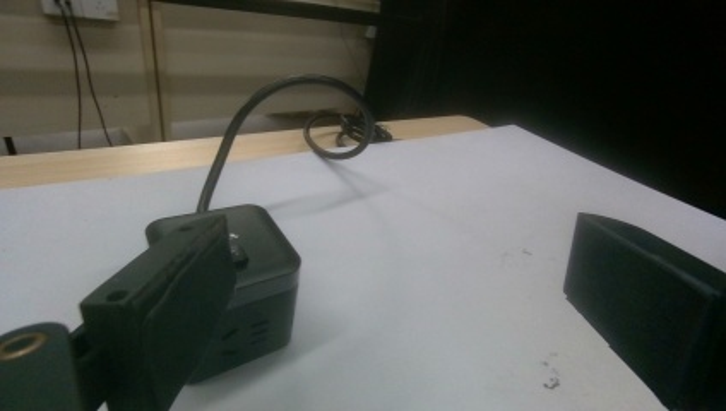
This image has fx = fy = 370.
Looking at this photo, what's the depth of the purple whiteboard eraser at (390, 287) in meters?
Purple whiteboard eraser not visible
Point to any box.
(257, 283)
